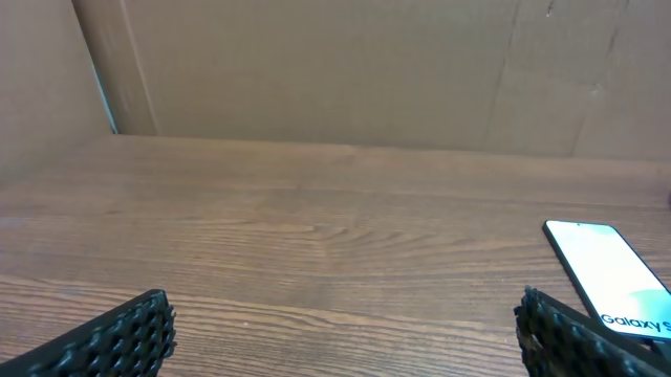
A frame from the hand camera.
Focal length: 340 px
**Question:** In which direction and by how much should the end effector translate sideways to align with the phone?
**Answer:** Approximately 260mm to the right.

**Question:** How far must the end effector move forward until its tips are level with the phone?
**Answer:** 159mm.

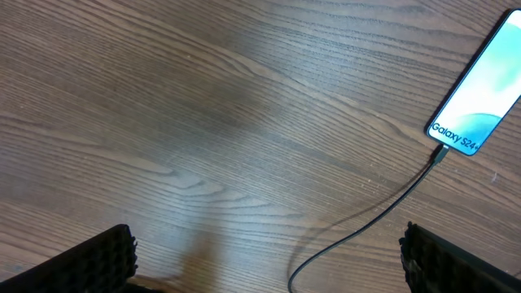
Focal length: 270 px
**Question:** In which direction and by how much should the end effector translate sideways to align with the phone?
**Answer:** Approximately 263mm to the right.

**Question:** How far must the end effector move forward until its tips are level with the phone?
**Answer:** 233mm.

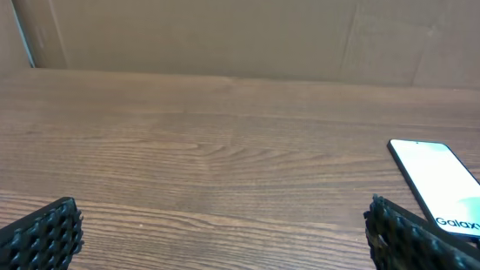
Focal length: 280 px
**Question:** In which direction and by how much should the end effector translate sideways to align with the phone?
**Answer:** Approximately 259mm to the right.

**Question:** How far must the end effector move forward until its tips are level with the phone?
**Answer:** 158mm.

